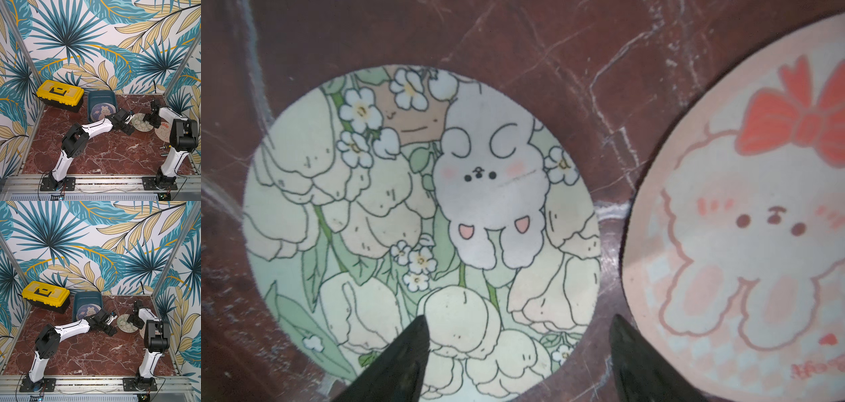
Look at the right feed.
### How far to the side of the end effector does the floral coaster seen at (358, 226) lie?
left 3 inches

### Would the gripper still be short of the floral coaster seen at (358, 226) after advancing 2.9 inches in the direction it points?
no

